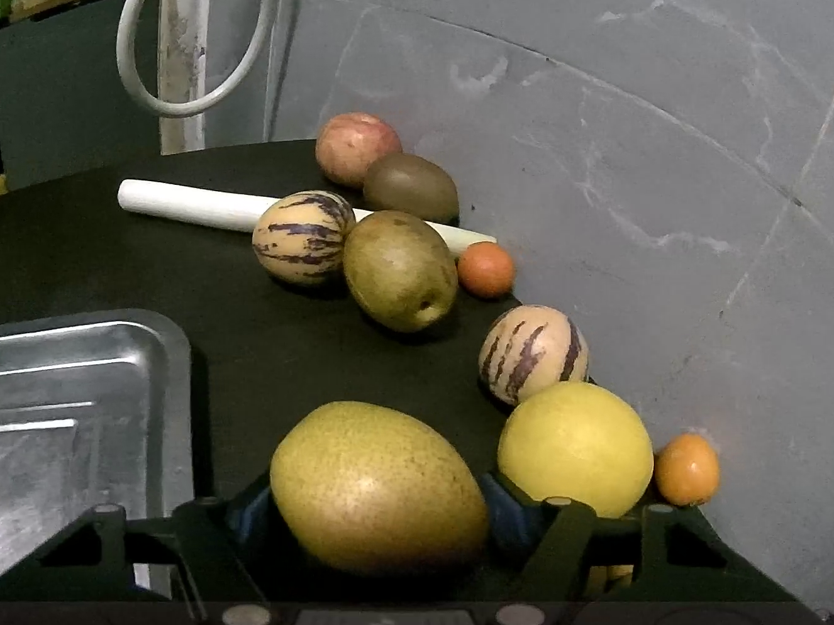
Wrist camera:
the green fruit @ (373,493) ↔ the metal tray @ (6,431) distance = 16.6 cm
the green fruit @ (373,493) depth from viewpoint = 11.9 cm
the green fruit @ (373,493) measured width = 6.1 cm
the metal tray vs the white tube @ (216,209) farther = the white tube
